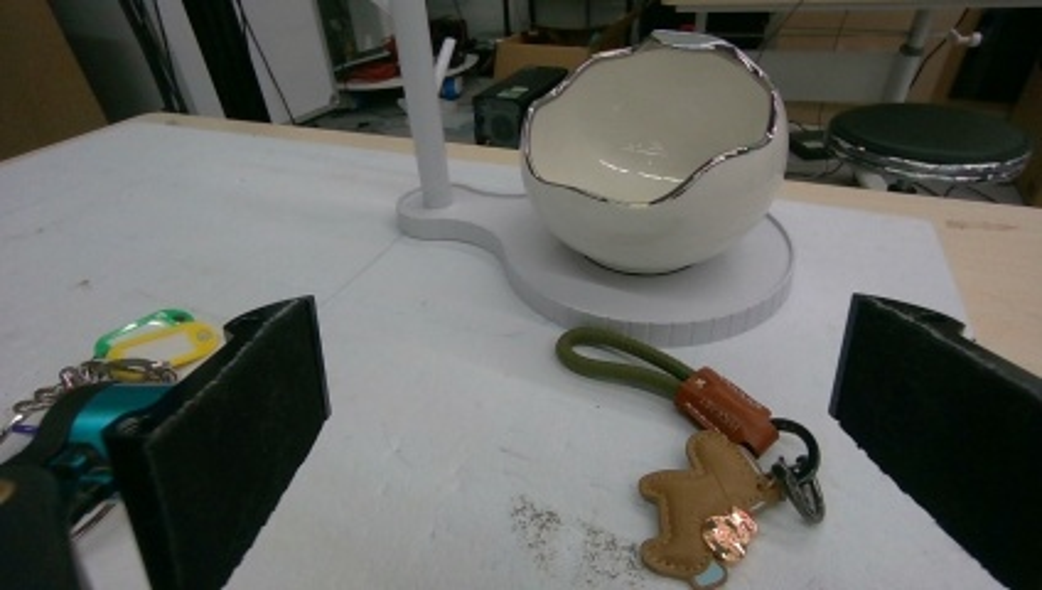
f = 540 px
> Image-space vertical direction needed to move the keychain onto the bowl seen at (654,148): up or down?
Up.
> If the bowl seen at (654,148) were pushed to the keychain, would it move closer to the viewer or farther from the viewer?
Closer.
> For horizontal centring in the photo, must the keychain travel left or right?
Left.
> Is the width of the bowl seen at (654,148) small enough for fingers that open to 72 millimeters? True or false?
False.
